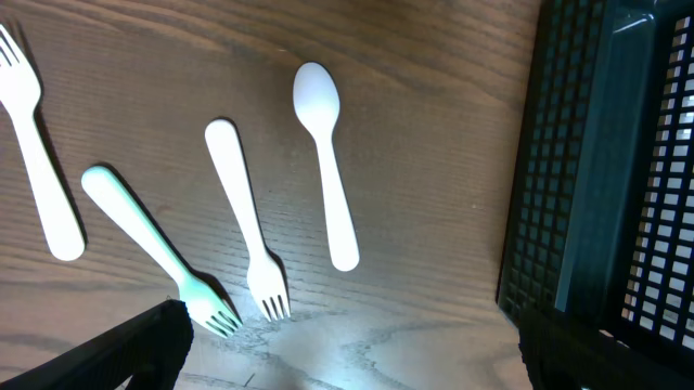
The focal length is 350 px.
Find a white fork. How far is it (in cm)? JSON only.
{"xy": [266, 281], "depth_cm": 27.3}
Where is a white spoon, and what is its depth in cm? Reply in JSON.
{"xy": [317, 101], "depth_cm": 26.1}
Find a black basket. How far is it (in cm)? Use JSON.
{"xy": [599, 263], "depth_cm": 30.2}
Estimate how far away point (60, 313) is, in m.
0.261
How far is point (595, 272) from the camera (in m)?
0.302
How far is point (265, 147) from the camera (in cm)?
26.6
